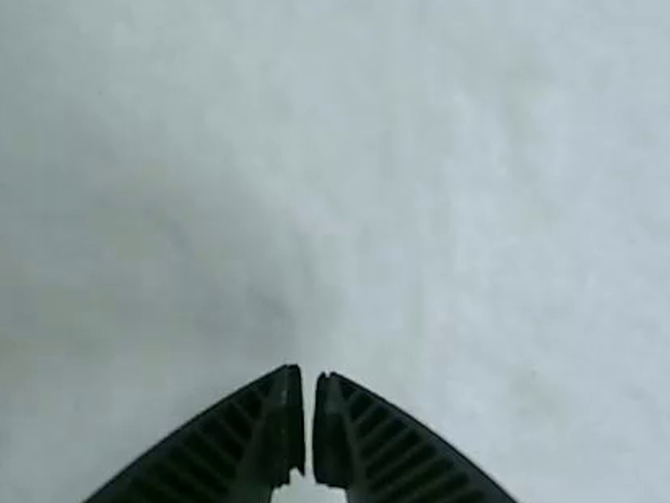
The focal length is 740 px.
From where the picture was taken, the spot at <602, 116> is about 144 mm away.
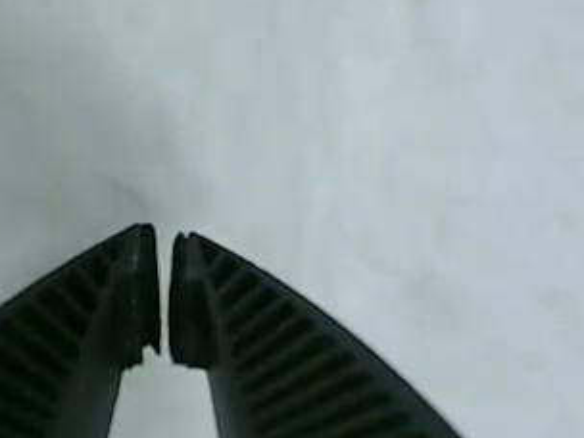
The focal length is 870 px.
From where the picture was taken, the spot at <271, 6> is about 134 mm away.
